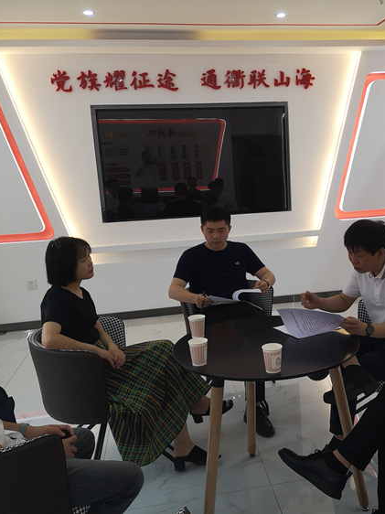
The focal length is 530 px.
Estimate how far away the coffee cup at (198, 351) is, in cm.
210.3
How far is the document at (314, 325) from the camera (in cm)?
245.0
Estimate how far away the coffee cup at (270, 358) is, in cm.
199.2
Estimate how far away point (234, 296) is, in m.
2.908
